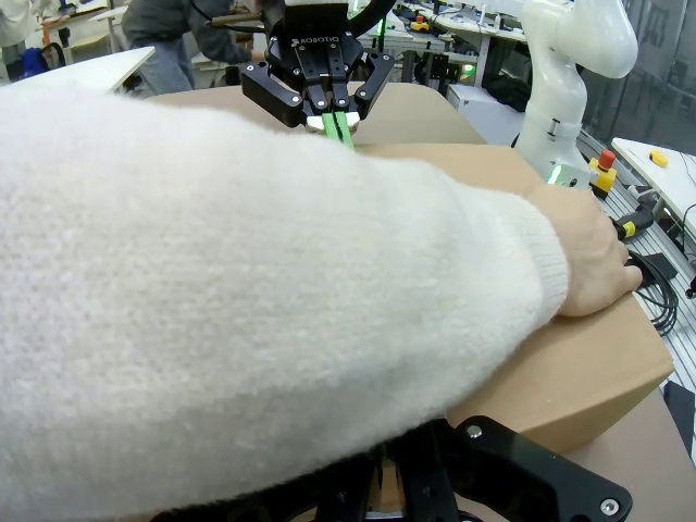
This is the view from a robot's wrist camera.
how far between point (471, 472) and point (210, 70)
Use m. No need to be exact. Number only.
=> 4.01
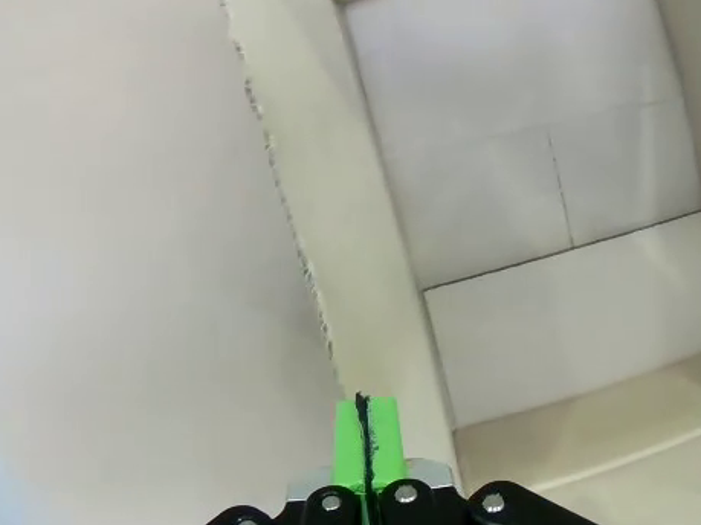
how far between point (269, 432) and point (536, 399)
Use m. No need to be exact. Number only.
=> 0.23
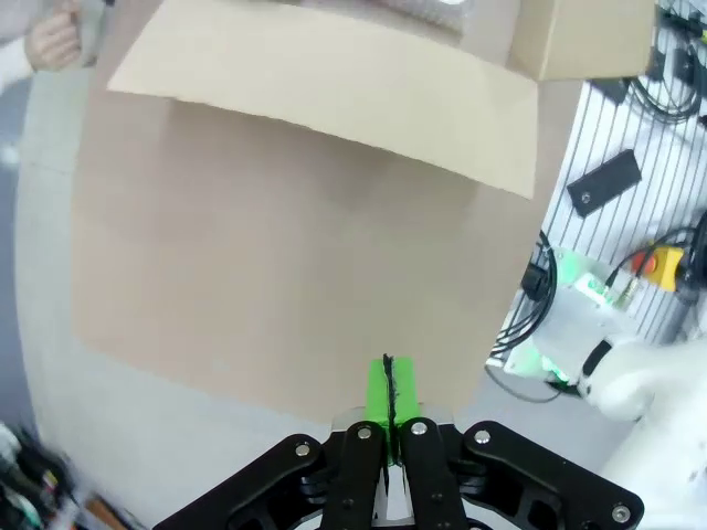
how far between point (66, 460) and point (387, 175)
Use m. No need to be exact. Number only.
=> 2.52
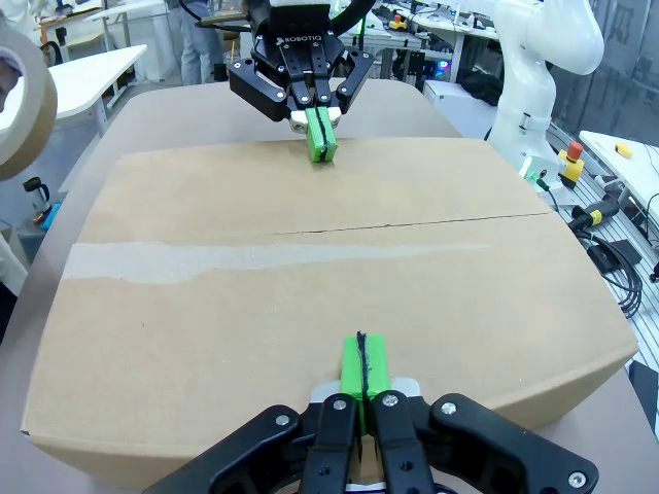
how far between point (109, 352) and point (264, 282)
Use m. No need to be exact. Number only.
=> 0.09
